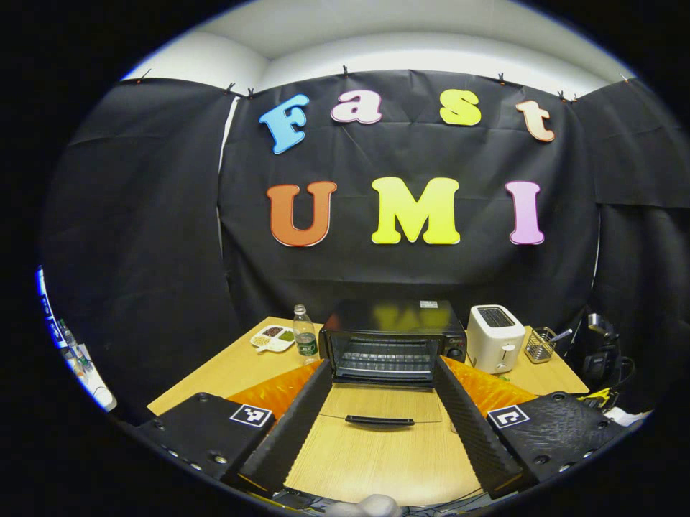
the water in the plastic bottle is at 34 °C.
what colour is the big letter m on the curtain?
bright yellow

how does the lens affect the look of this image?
It's a wide fisheye shot, so the scene looks curved and the corners are blacked out.

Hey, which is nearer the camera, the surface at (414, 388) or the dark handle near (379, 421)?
The dark handle near (379, 421), by the look of it.

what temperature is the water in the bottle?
The water in the bottle is at 34 °C.

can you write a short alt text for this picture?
A fisheye view of a two-fingered gripper facing a wooden table with kitchen items, in front of a dark curtain with big colourful letters.

